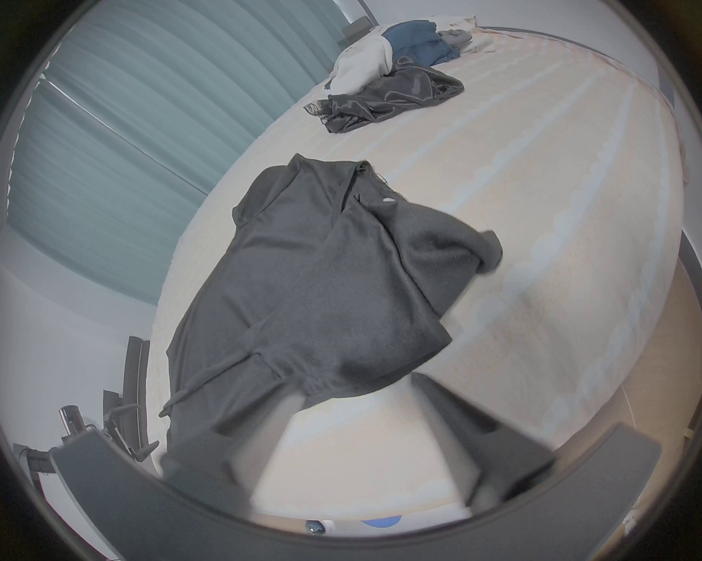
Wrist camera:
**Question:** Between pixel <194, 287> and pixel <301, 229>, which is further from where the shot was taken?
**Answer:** pixel <194, 287>

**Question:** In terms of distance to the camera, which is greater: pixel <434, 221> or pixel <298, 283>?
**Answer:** pixel <298, 283>

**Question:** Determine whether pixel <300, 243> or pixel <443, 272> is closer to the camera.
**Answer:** pixel <443, 272>

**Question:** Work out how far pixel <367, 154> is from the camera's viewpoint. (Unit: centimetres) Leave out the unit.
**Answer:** 22

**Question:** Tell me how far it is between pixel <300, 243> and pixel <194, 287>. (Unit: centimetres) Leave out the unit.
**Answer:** 41

